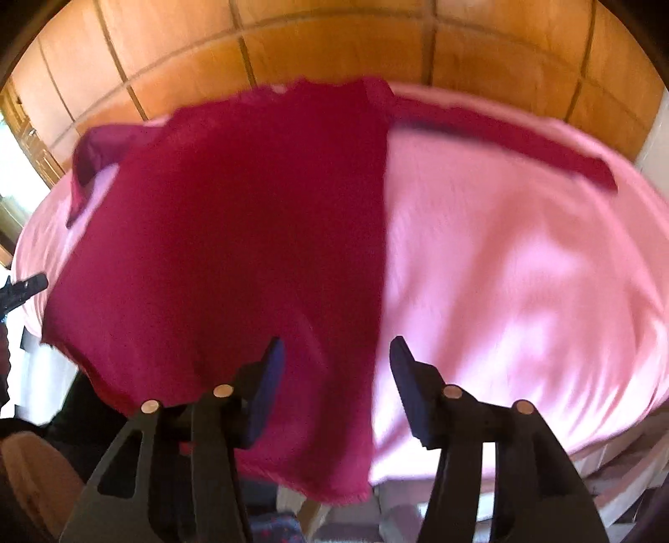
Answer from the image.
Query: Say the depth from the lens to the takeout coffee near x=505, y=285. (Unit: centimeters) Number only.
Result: not in frame
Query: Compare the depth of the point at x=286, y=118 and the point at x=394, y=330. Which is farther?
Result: point at x=286, y=118
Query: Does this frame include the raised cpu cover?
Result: no
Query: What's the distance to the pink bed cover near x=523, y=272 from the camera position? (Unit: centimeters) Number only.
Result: 15.9
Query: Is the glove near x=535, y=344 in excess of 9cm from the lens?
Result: glove not found
